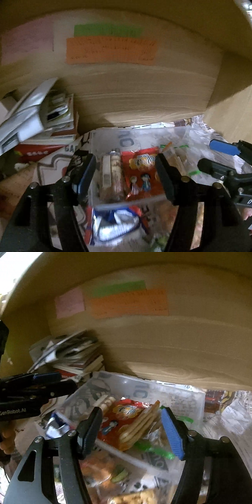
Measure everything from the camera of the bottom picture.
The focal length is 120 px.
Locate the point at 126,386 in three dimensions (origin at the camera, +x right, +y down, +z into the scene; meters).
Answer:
(0.000, 0.027, 0.360)

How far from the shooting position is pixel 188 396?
0.973ft

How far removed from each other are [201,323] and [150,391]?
232mm

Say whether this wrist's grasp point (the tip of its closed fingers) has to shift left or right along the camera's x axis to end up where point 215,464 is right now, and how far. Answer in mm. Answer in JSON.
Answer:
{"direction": "right", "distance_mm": 48}

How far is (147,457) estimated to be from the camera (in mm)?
180

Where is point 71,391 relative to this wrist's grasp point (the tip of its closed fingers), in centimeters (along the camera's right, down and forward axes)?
(-8.0, -2.1, 2.1)

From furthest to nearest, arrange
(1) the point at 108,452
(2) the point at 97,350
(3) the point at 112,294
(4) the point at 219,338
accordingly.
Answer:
(2) the point at 97,350, (3) the point at 112,294, (4) the point at 219,338, (1) the point at 108,452

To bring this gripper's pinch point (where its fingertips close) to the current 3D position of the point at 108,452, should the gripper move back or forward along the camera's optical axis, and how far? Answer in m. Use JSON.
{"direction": "forward", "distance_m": 0.045}

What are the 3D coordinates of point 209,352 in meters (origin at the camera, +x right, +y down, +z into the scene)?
(0.203, -0.065, 0.236)

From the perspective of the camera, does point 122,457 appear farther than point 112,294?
No

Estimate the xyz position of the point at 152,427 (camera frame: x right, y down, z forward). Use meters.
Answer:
(0.044, 0.083, 0.185)

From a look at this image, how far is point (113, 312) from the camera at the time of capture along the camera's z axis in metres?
0.284

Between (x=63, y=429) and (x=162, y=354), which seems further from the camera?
(x=162, y=354)

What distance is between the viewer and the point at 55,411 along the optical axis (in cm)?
20.9

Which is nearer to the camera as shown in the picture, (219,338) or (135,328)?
(219,338)

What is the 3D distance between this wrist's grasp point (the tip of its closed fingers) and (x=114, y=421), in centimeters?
11.6

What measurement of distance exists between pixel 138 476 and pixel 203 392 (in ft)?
0.871

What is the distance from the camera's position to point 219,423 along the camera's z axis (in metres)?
0.200

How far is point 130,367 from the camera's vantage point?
1.204 feet

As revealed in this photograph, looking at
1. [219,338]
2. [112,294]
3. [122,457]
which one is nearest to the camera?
[122,457]

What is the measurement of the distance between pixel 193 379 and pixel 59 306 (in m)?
0.506

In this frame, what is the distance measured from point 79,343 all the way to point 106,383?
0.458 ft

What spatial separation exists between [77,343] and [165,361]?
25.4 cm

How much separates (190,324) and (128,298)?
16.0 centimetres

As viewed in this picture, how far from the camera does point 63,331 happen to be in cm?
39.1

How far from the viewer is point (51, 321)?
0.382 metres

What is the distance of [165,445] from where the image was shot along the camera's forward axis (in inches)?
6.24
